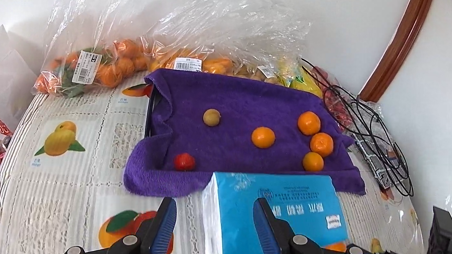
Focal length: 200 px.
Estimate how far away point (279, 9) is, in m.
0.300
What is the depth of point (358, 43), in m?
0.411
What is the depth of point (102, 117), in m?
0.261
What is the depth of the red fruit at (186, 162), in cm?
22.7
